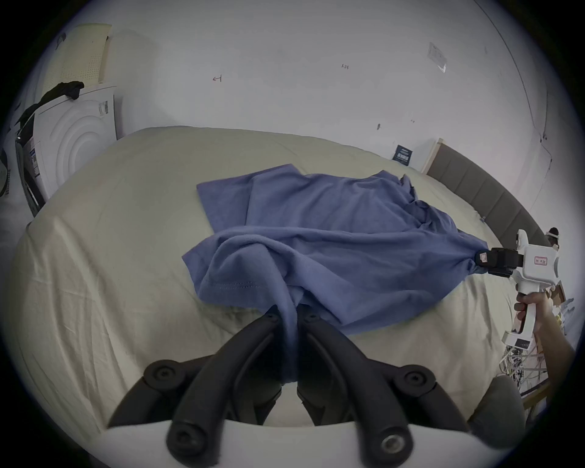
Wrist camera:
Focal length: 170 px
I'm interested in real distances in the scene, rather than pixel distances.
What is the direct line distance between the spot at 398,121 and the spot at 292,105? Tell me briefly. Around 28.8 inches, point to point.
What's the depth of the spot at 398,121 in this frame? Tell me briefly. The spot at 398,121 sits about 33.9 inches away.
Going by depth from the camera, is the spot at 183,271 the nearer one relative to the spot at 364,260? yes
